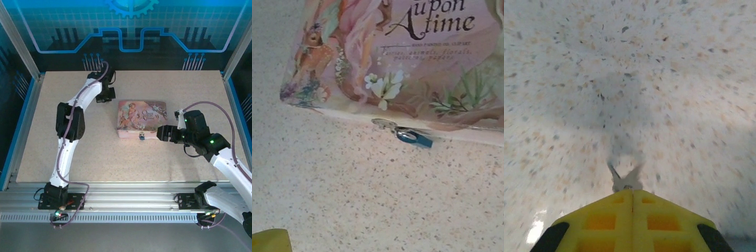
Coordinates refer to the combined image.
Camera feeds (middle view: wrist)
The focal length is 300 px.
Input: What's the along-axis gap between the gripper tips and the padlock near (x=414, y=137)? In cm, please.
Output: 16.5 cm
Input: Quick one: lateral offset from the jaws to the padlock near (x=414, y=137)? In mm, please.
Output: 11 mm right
